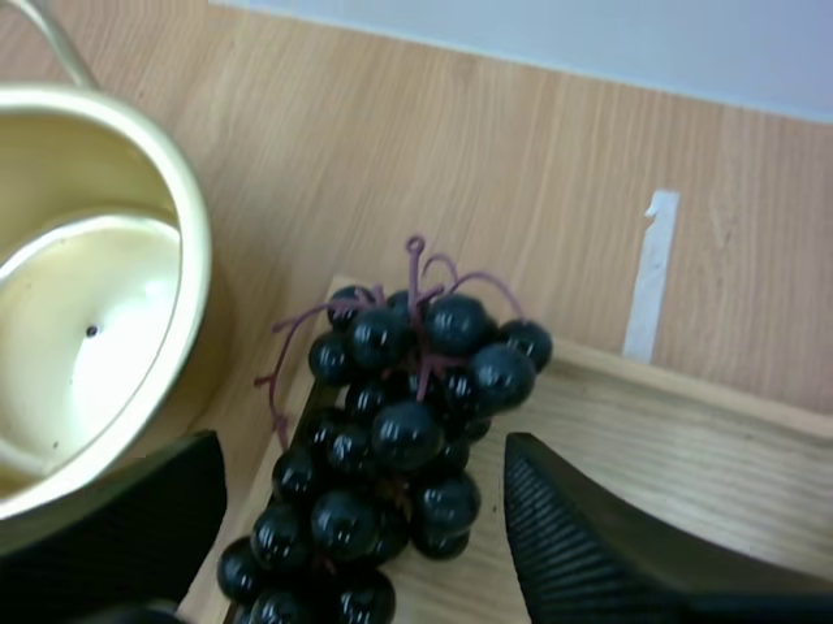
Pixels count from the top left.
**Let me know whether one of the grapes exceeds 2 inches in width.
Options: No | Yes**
No

